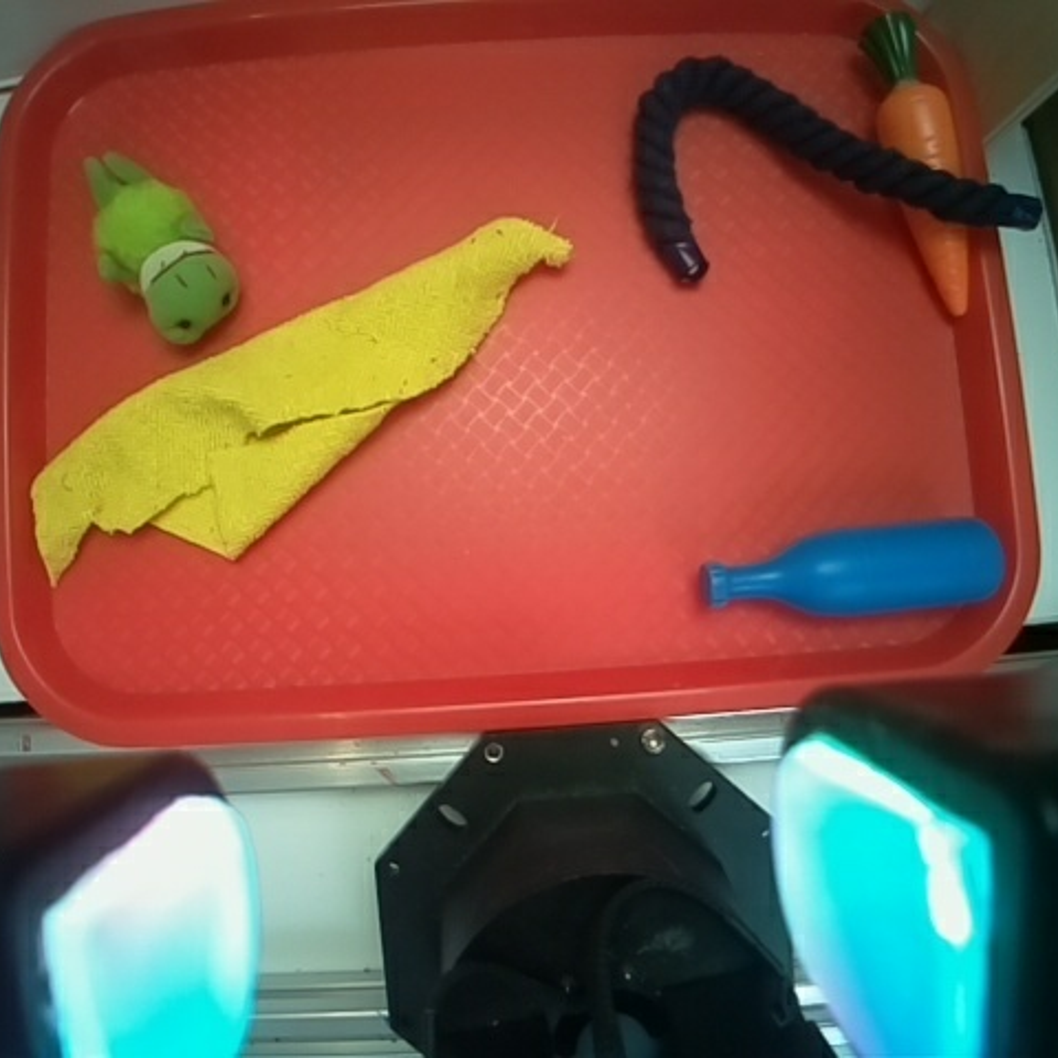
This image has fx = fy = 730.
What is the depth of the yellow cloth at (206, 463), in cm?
28.4
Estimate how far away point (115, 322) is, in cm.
28.7
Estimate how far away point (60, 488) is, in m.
0.273
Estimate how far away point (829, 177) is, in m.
0.298
